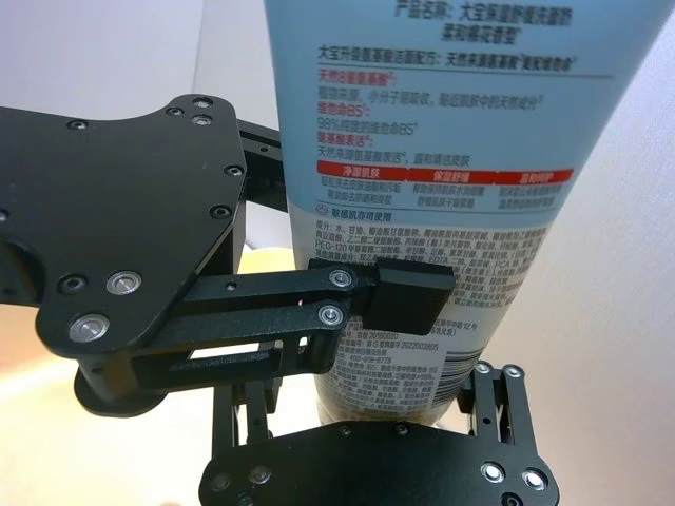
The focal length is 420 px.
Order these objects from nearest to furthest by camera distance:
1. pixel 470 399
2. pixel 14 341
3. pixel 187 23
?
pixel 470 399 < pixel 14 341 < pixel 187 23

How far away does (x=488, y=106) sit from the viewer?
0.227 ft

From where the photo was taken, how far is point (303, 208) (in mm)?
91

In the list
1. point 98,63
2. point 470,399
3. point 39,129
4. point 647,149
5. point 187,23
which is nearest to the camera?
point 39,129

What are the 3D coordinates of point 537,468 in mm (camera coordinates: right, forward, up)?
(53, 109, -57)

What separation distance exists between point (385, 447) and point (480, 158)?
3.20 inches

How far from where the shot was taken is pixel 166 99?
0.657m

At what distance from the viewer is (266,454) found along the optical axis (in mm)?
110

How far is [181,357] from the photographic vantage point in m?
0.090

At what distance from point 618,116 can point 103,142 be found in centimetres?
33.0

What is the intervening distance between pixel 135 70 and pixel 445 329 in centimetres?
65.3

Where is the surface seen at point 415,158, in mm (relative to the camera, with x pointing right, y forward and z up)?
(14, 77, 18)

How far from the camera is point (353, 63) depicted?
2.73 inches

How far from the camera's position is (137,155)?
0.100m

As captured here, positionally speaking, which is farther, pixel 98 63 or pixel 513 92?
pixel 98 63

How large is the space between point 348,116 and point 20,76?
1.989ft

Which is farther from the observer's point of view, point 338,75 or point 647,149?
point 647,149

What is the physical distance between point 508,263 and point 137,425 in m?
0.354

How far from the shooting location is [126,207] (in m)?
0.087

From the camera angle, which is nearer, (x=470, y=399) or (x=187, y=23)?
(x=470, y=399)

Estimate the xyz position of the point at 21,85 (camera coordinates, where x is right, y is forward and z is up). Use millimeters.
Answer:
(-391, 505, 206)

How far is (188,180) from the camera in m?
0.097

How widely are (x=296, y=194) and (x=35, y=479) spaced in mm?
332
